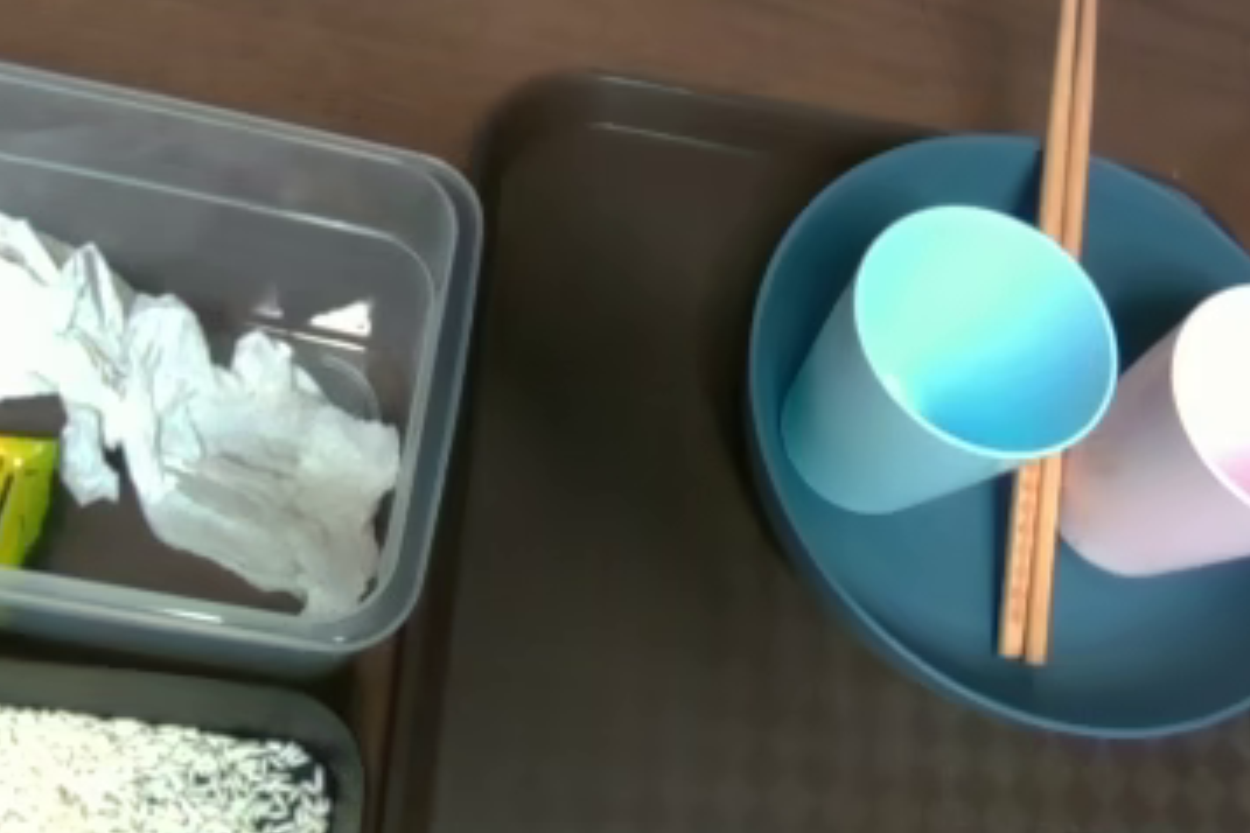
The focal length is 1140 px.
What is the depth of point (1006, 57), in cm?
46.5
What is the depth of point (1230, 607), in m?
0.36
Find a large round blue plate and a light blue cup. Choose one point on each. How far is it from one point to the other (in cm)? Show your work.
Large round blue plate: pixel (1178, 645), depth ≈ 36.1 cm
Light blue cup: pixel (957, 372), depth ≈ 36.0 cm
Gap in the image plane ≈ 11.3 cm
Depth gap = 36.1 - 36.0 = 0.1 cm
Distance = sqrt(gap in the image plane^2 + depth gap^2) = sqrt(11.3^2 + 0.1^2) = 11.3 cm
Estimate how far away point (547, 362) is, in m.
0.39
